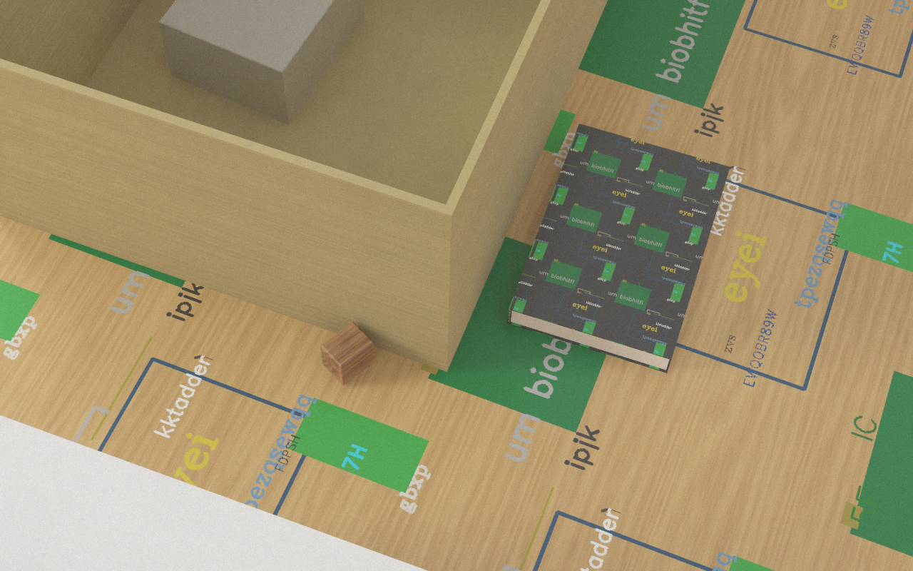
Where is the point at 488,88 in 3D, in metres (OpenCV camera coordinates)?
(0.028, -0.172, 1.253)

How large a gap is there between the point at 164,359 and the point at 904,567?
0.577 metres

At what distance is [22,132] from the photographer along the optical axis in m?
1.045

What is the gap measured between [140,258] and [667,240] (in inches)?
16.70

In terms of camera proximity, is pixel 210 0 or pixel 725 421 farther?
pixel 210 0

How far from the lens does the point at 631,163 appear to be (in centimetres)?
119.0

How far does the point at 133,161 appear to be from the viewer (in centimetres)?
102.0

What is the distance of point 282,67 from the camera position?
117.0cm

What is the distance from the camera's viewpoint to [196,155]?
38.63 inches

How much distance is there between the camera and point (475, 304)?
1142mm

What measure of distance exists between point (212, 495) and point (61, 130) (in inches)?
14.25

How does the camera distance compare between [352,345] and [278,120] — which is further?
[278,120]

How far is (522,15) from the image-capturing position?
129.7 centimetres

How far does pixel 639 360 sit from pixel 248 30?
1.386 ft

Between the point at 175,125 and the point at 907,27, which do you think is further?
the point at 907,27

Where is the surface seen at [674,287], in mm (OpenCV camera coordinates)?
(172, 2, 1129)

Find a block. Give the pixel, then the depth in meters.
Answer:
(347,353), 1.083 meters

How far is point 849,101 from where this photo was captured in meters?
1.258
